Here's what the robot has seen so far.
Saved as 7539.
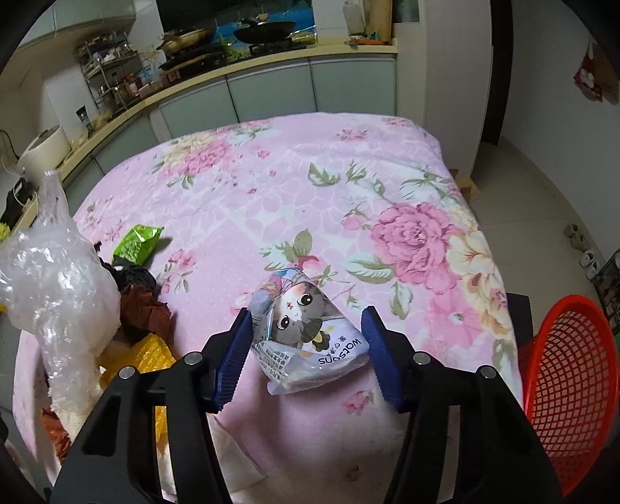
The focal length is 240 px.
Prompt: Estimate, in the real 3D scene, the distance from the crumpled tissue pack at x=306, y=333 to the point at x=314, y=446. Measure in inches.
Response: 2.6

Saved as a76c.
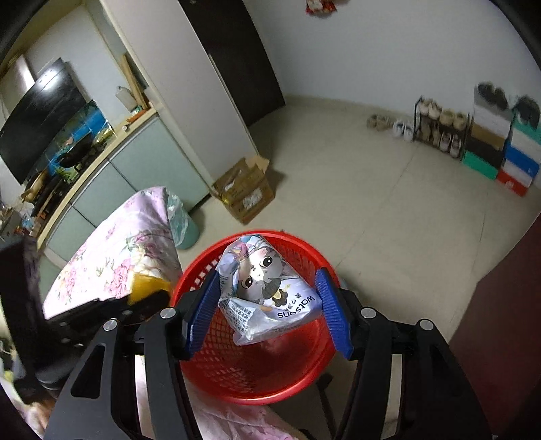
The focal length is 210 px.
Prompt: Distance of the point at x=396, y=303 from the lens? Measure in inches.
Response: 26.6

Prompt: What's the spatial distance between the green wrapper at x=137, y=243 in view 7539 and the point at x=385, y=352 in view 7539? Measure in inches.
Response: 8.9

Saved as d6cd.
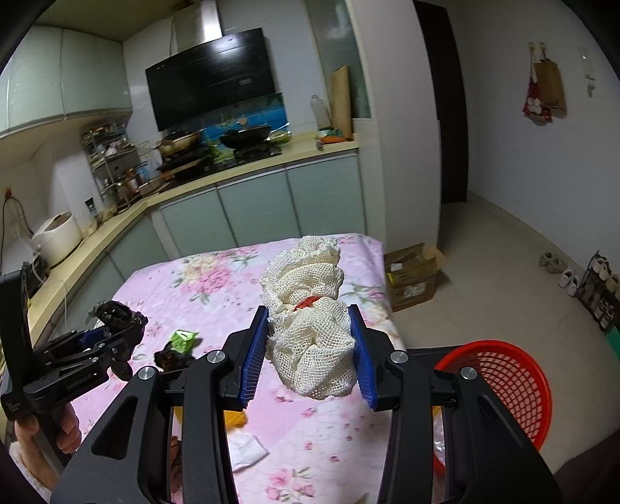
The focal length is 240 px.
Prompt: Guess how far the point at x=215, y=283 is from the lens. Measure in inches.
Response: 18.4

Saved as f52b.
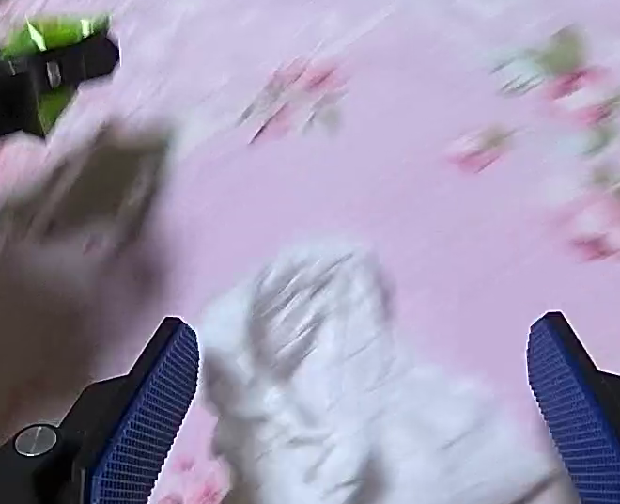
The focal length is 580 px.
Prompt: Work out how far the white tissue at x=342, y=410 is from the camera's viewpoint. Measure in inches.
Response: 6.3

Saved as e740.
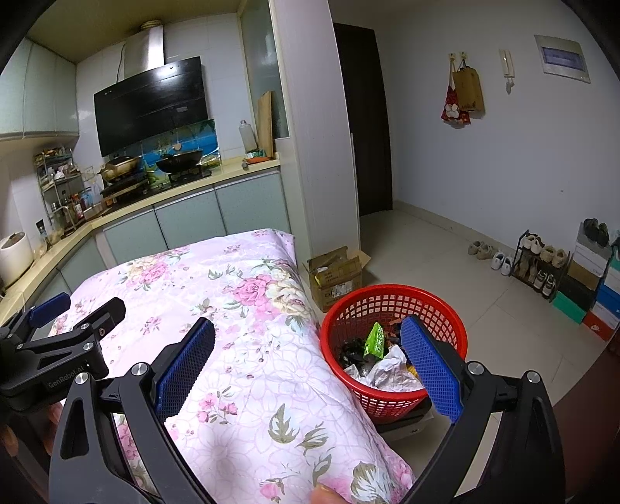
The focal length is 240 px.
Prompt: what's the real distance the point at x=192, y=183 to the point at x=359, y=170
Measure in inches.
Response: 63.3

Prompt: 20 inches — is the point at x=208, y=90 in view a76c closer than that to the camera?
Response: no

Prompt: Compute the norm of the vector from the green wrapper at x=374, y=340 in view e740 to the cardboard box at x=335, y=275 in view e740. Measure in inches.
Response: 35.2

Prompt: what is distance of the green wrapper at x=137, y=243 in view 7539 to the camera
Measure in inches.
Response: 7.4

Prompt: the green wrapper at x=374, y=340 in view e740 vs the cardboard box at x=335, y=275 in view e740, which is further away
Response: cardboard box

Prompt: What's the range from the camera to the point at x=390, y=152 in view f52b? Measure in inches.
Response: 8.2

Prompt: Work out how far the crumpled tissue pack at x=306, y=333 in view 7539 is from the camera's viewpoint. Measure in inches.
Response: 4.3

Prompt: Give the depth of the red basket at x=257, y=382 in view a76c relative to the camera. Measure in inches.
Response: 8.0

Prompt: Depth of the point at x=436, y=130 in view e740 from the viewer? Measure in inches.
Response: 64.3

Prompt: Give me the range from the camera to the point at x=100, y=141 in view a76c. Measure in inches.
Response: 43.6

